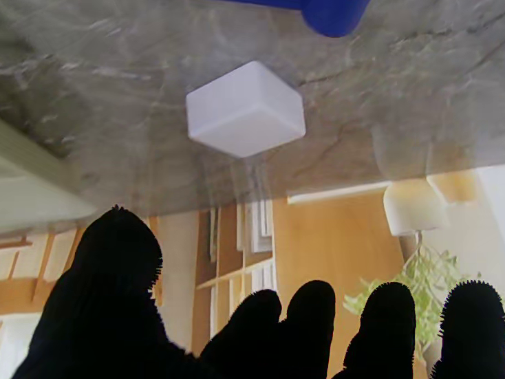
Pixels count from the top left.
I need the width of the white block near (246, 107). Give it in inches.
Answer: Close to 2.9 in.
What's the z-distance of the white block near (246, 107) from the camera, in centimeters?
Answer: 21.7 cm or so.
